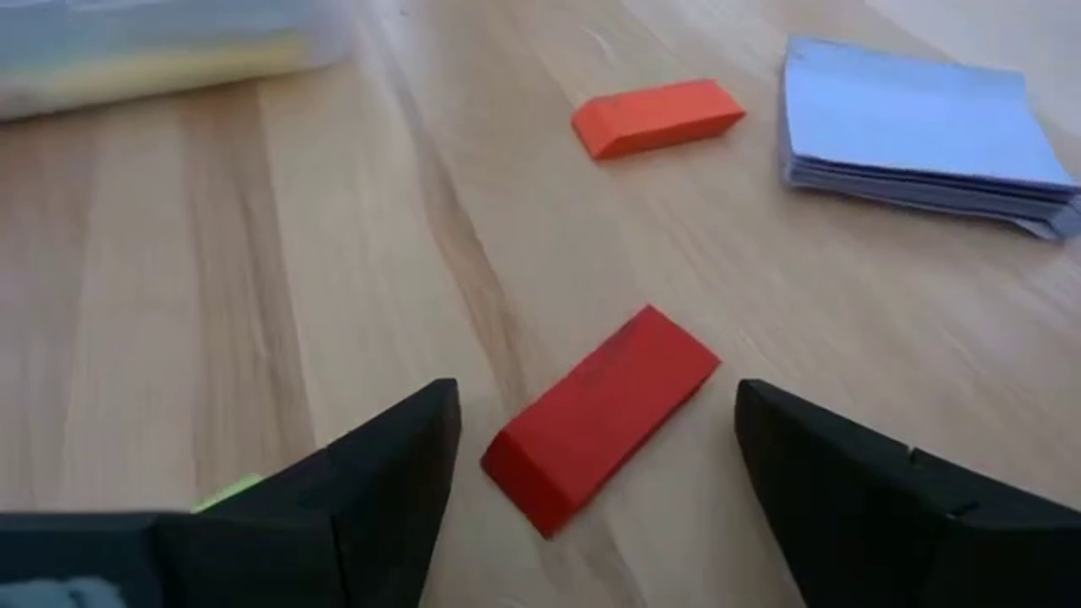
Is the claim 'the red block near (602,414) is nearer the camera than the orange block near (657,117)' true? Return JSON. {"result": "yes"}
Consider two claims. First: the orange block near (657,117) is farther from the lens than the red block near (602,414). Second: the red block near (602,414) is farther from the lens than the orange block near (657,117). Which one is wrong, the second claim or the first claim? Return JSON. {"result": "the second claim"}
